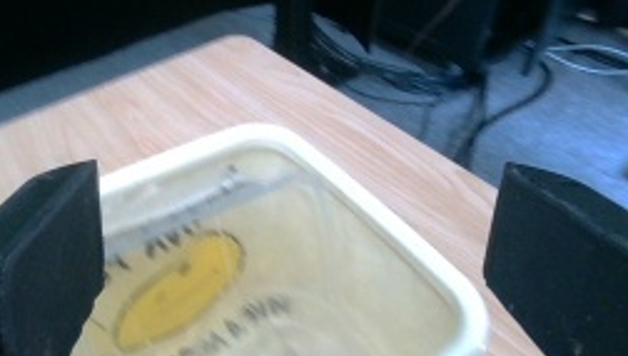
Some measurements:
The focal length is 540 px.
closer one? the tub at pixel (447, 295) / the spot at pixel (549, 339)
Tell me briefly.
The spot at pixel (549, 339) is the nearer one.
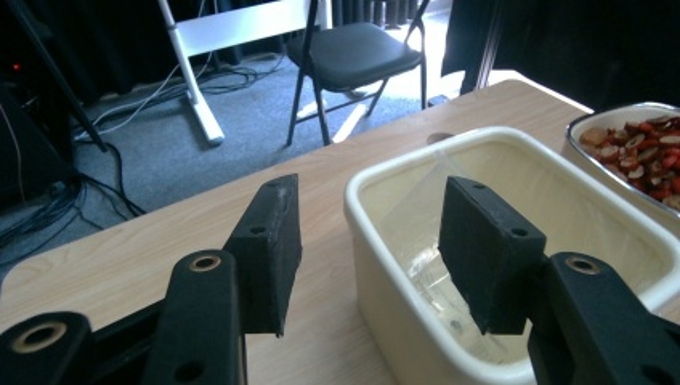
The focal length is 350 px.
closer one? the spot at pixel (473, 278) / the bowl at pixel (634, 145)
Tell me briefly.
The spot at pixel (473, 278) is the nearer one.
